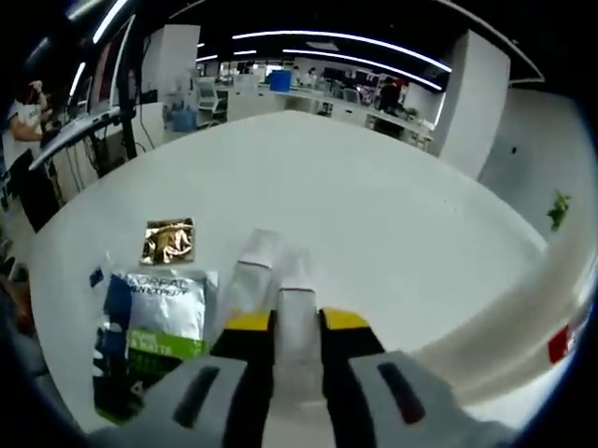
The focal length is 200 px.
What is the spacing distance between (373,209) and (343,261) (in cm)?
12.3

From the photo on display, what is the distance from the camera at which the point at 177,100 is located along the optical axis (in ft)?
8.945

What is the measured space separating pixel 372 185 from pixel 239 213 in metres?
0.243

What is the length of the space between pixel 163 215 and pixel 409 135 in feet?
10.904

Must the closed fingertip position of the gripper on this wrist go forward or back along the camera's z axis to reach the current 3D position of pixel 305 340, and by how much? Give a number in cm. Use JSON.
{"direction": "back", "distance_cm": 3.6}

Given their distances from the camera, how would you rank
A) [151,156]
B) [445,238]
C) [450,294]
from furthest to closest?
[151,156]
[445,238]
[450,294]

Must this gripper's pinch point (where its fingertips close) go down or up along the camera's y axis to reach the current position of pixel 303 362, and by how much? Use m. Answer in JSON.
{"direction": "down", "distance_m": 0.018}

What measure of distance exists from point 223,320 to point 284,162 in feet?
0.977

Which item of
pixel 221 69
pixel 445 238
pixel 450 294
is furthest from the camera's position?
pixel 221 69

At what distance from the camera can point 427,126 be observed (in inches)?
136.67

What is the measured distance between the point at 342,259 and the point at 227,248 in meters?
0.117

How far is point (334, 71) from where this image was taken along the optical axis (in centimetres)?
402.4

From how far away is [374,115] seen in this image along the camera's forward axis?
5.946ft

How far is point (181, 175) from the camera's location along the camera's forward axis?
28.5cm

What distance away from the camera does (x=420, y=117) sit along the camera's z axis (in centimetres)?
354.4

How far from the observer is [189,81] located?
245.3 centimetres

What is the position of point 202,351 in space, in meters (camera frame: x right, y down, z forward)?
(-0.067, 0.091, 0.104)

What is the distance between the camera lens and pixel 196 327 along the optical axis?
0.118 meters

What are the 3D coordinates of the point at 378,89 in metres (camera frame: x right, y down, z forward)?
(1.881, -3.095, 3.460)

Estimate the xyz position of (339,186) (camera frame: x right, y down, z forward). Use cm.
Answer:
(7.0, -6.1, 31.5)

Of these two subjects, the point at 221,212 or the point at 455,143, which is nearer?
the point at 221,212

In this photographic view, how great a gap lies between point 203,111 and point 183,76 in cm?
108.2

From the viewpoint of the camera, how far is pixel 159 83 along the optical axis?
2.457 meters

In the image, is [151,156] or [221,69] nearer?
[151,156]

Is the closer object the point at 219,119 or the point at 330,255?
the point at 330,255

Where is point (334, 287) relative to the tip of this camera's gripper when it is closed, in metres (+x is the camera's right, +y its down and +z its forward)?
(0.023, 0.003, 0.041)

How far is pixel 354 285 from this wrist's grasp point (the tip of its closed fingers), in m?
0.062
